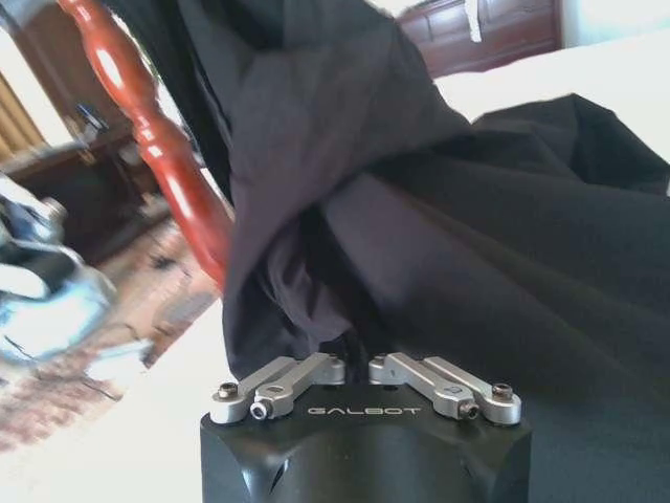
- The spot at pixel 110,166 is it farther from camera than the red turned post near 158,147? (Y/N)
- Y
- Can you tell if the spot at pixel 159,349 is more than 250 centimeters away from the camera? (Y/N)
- N
